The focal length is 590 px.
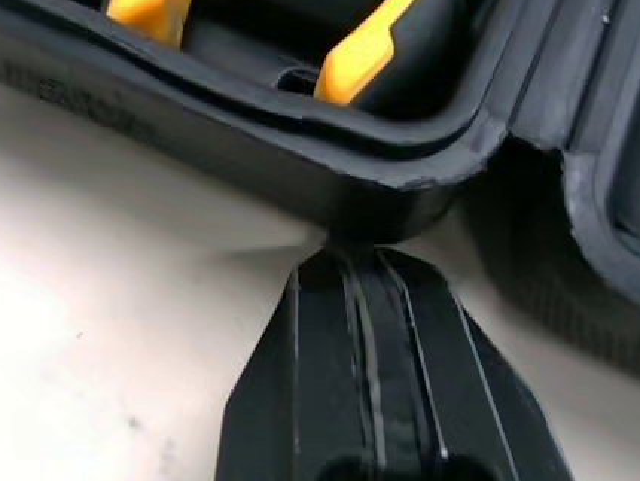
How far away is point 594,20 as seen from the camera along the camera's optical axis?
8.4cm

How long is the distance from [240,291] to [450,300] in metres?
0.04

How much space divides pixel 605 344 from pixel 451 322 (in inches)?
1.22

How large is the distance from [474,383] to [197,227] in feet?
0.19

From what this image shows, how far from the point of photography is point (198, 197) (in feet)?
0.34

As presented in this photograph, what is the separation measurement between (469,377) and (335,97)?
0.04 m

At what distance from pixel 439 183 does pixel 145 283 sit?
0.05 meters

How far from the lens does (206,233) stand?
100 mm

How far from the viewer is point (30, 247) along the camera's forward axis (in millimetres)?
98

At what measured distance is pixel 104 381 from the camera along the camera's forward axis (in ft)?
0.29

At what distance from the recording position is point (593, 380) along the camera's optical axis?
0.314ft

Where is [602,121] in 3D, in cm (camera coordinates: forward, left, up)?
(7.7, -3.8, 1.6)

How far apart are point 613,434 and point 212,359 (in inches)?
2.59

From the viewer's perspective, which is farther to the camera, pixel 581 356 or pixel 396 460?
pixel 581 356

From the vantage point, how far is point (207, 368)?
0.09 meters

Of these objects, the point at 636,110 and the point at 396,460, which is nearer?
the point at 396,460

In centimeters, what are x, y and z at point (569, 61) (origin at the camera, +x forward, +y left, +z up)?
(8.1, -3.5, 2.5)

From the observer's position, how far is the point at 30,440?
8.6 centimetres

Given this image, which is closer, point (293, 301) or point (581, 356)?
point (293, 301)

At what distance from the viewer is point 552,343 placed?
0.10 metres

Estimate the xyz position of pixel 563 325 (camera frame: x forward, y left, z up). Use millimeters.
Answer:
(91, -38, -13)
